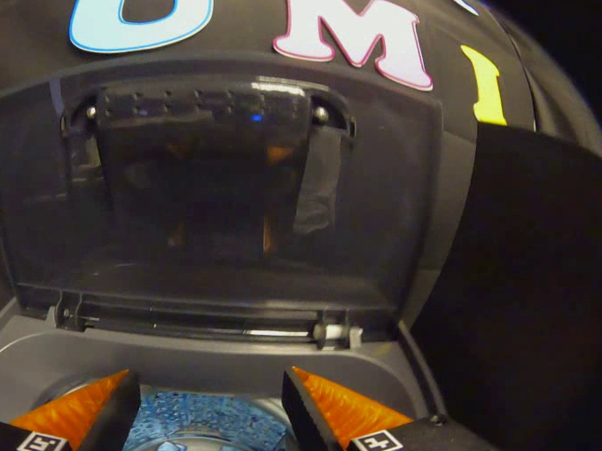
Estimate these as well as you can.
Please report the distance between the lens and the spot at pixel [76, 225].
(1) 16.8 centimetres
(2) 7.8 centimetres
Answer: (1)
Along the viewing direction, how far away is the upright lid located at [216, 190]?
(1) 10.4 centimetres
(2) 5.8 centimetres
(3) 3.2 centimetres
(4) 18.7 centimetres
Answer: (4)
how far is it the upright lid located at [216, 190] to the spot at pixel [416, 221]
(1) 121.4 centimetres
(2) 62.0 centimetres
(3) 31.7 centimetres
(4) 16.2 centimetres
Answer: (4)
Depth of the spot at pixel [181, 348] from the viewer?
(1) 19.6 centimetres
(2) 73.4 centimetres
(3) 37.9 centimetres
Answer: (1)
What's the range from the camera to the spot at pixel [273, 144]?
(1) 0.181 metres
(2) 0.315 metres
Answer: (1)
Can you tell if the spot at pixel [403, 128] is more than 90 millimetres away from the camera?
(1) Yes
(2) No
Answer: (1)
